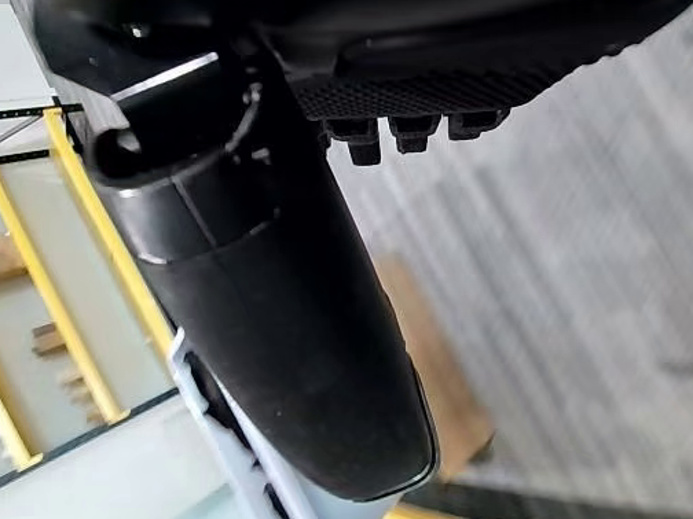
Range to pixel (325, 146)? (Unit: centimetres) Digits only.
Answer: 8.9
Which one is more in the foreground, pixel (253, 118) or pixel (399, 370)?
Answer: pixel (253, 118)
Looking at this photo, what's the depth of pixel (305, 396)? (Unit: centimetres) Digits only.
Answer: 6.8
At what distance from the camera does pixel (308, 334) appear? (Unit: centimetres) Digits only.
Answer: 6.3
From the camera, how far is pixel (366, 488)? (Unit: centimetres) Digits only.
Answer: 8.1
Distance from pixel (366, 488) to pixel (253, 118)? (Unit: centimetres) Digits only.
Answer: 7.1
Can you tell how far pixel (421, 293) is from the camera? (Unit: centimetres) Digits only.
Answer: 91.7
